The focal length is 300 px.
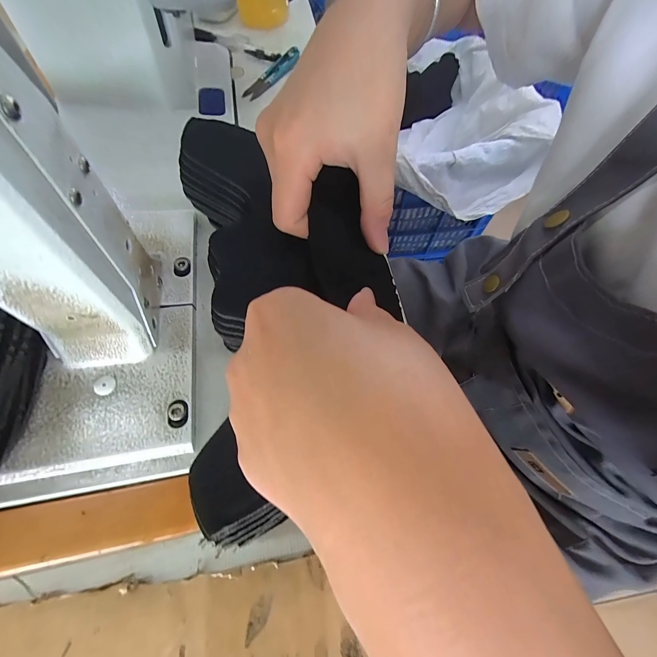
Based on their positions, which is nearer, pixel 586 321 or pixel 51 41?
pixel 586 321

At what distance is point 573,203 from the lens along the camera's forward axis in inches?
7.91

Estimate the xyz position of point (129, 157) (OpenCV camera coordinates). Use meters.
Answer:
(-0.258, -0.221, 0.383)

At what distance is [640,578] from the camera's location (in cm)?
29.1

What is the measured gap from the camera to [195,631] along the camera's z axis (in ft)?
0.495

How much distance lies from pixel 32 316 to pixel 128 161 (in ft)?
1.106

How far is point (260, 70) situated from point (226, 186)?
27.1 cm

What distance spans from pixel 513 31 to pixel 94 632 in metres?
0.463

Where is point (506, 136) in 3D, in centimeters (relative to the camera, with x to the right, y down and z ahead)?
(33.8, -36.5, 56.2)

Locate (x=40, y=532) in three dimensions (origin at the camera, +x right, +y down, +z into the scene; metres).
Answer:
(-0.157, 0.111, 0.161)

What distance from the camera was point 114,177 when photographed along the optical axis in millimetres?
402

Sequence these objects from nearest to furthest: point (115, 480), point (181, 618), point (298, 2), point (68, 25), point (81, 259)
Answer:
1. point (81, 259)
2. point (181, 618)
3. point (115, 480)
4. point (68, 25)
5. point (298, 2)

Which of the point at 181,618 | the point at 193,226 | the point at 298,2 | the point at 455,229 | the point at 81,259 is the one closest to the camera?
the point at 81,259

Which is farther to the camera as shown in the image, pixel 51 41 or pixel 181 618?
pixel 51 41

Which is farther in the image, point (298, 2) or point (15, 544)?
point (298, 2)

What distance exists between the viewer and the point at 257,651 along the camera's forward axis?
0.147 m

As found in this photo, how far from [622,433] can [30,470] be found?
0.346m

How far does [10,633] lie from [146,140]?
448 mm

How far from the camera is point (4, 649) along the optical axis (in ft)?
0.480

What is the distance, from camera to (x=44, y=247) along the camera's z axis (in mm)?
117

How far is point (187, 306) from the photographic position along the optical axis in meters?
0.216

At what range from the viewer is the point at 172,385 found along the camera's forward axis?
191mm

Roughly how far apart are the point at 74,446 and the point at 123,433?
0.025m
